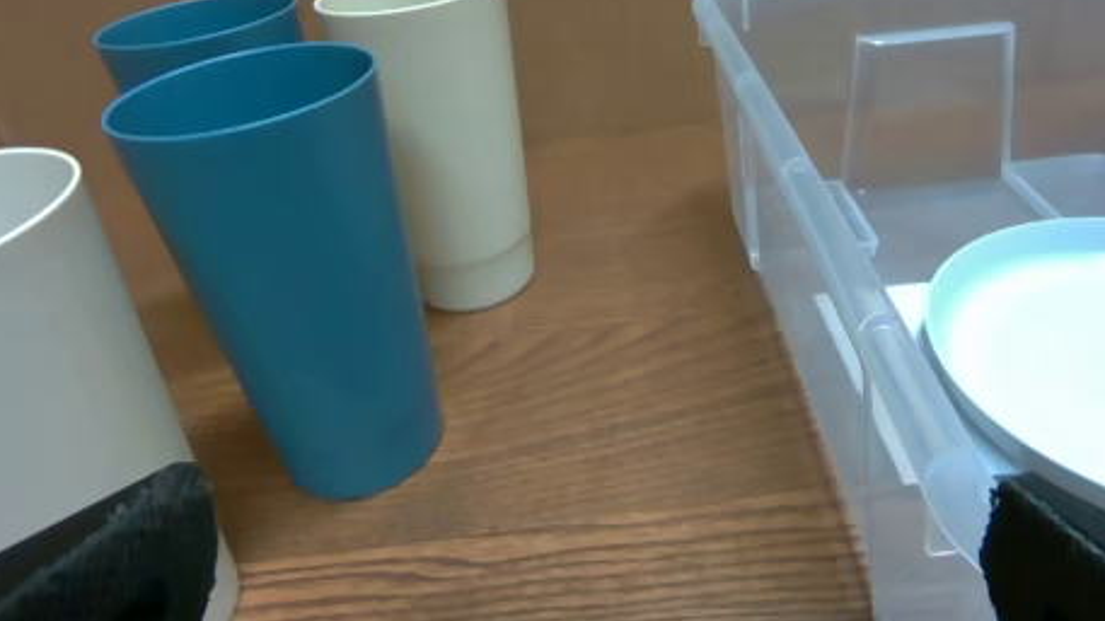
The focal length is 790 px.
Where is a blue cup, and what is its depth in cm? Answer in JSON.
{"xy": [252, 143], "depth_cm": 23.3}
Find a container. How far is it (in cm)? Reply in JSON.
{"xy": [978, 93], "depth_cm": 44.7}
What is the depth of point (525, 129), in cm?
62.1
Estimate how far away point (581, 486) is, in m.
0.314
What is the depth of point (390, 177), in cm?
28.1
